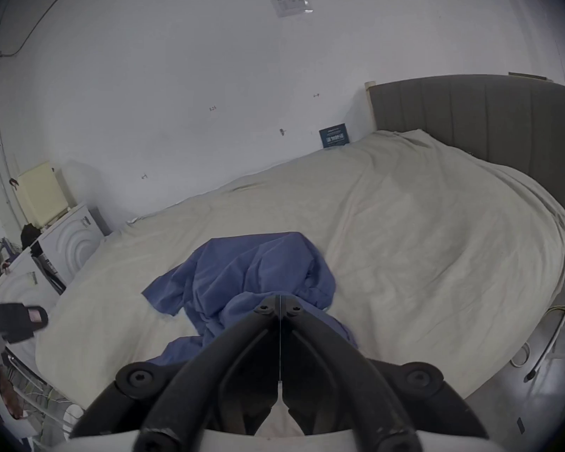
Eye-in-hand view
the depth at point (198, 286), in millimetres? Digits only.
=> 412
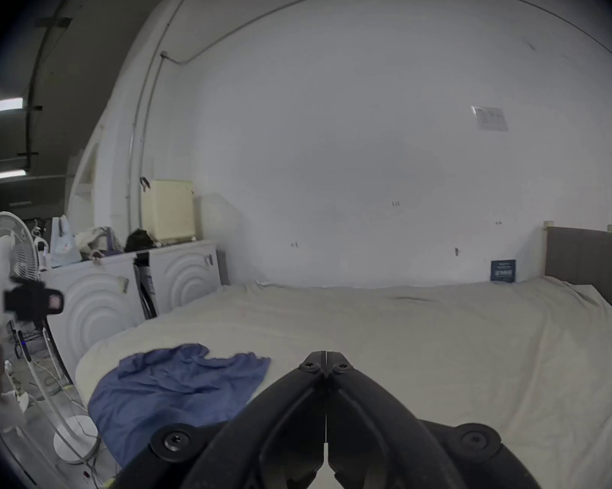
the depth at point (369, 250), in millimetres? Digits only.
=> 1194
